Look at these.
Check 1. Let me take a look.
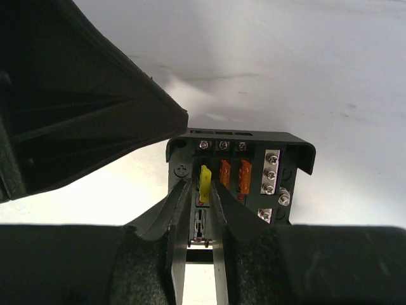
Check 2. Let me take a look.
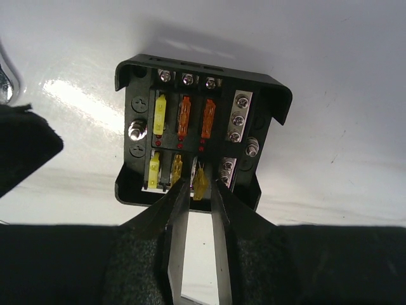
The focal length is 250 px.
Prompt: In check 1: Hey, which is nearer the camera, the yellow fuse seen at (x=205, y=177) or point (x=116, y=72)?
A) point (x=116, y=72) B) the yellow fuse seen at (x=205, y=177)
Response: A

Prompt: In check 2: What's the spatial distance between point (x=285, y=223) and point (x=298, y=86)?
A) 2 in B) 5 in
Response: B

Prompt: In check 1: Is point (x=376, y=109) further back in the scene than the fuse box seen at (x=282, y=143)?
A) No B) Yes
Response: B

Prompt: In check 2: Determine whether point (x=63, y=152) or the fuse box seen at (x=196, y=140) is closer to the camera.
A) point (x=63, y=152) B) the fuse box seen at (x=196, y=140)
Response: B

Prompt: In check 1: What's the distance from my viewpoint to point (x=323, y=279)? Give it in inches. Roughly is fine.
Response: 1 in

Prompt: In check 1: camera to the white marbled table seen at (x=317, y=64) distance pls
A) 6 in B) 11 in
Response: A

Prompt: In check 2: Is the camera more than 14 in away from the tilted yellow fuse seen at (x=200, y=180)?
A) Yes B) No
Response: B

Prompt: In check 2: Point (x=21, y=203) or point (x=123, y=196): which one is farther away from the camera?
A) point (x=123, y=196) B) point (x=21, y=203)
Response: B

